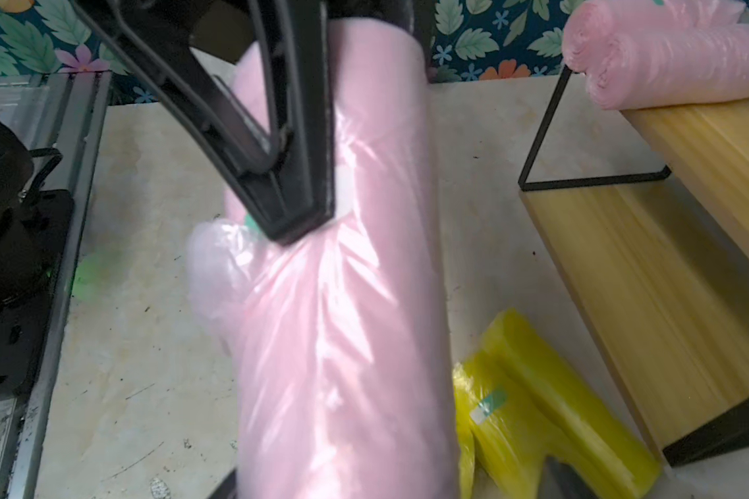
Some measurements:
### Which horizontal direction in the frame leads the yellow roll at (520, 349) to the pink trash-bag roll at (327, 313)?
left

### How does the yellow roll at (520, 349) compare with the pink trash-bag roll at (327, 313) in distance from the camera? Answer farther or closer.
farther

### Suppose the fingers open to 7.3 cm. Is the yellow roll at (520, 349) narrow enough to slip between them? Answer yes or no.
yes

